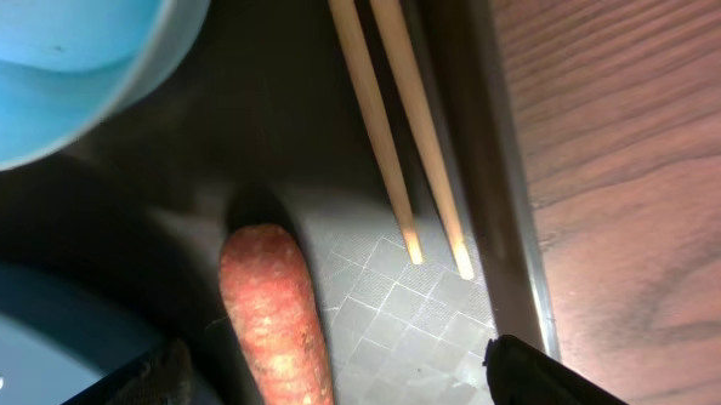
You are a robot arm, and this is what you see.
How far is the light-blue bowl at x=26, y=98 laterally from where the fingertips are?
A: 3.3 inches left
B: 3.3 inches right
A
Report the carrot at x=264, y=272's offset above or below the gripper's aim line in the tool frame. (Unit: inches)
0.3 inches up
Which way to the carrot from the tool tip, left or right?
A: right
B: left
B
